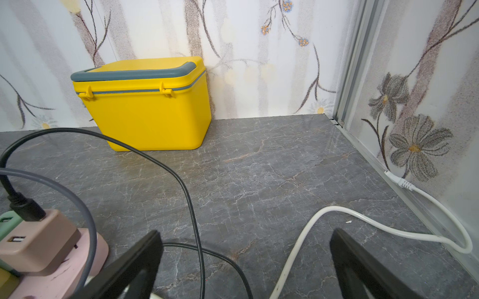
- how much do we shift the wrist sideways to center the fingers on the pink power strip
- Left by 173 millimeters
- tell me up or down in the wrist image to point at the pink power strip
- Down
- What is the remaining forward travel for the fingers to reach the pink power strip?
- 21 millimeters
